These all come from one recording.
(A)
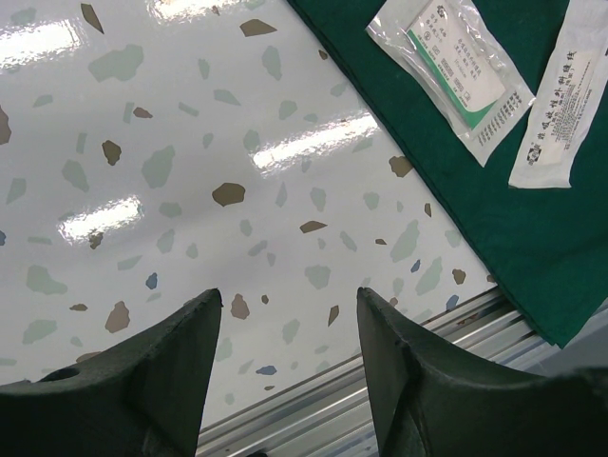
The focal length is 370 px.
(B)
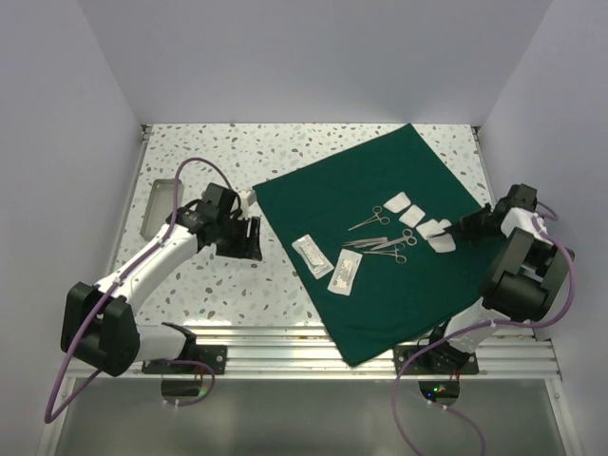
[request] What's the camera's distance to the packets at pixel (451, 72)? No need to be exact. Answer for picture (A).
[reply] 0.23 meters
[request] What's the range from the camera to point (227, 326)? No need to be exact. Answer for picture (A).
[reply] 0.25 meters
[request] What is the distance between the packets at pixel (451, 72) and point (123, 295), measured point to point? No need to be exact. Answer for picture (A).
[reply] 0.24 meters
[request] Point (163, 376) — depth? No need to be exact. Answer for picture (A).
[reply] 0.09 meters
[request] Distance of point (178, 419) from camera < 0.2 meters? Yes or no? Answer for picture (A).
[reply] yes
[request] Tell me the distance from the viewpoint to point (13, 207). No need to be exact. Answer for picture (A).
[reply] 0.18 meters
